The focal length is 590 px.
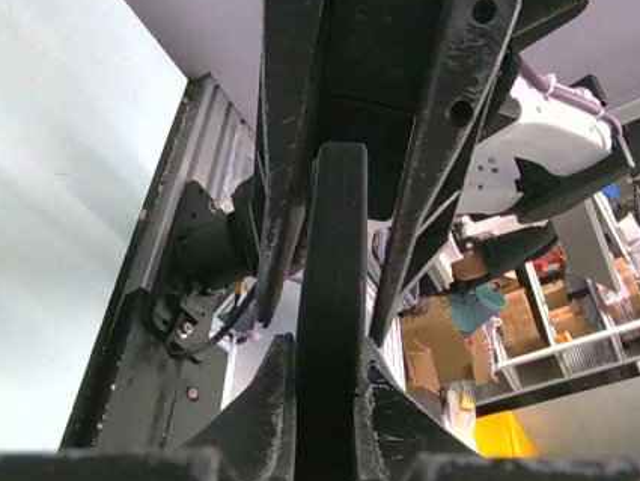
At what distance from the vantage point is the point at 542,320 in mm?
4114

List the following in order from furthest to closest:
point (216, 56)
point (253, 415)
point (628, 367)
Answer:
point (628, 367) → point (216, 56) → point (253, 415)

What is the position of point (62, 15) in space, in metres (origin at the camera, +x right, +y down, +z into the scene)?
(-0.236, -0.205, 0.556)

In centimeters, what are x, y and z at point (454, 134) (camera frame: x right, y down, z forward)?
(4.4, -3.4, 19.2)

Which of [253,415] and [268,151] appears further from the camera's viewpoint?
[268,151]

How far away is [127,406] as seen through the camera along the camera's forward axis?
0.436 meters

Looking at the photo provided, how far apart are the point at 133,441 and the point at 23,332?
11.2 cm

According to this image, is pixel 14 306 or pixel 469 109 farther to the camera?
pixel 14 306

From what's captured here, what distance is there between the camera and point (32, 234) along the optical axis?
424mm

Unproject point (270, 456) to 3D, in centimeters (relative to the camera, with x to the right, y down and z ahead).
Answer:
(-0.6, 2.7, 7.3)

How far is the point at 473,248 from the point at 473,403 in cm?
309.9

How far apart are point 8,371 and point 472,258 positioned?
55.07 inches

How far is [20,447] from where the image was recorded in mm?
351

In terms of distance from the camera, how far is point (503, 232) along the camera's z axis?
61.73 inches

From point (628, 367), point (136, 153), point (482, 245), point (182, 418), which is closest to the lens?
point (182, 418)

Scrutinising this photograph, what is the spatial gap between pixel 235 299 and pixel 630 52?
0.596 meters

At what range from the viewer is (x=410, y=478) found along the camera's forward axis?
0.111ft

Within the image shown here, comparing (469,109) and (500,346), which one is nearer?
(469,109)

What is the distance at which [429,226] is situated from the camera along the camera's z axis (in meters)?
0.227

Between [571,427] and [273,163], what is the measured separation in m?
4.731

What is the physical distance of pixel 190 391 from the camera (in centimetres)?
50.1

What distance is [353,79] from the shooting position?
0.216 meters

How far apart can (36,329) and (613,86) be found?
765mm
